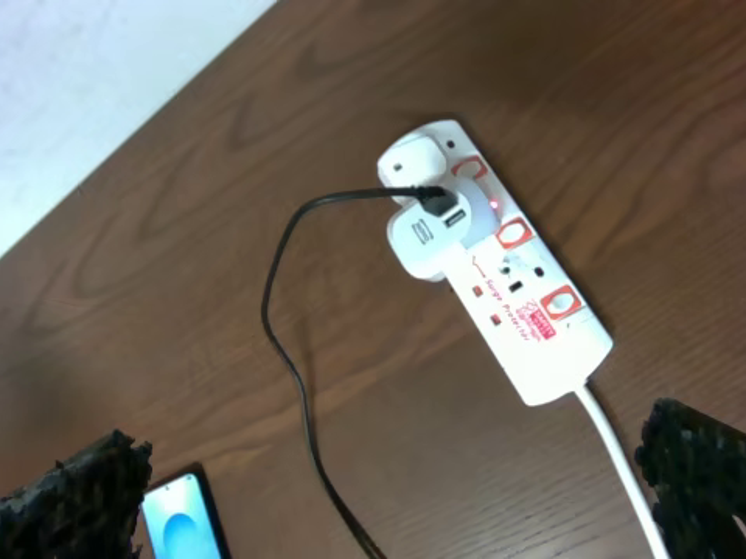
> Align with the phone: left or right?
left
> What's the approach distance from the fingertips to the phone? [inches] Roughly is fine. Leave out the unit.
9
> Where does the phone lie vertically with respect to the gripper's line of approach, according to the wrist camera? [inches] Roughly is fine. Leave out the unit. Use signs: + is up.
-11
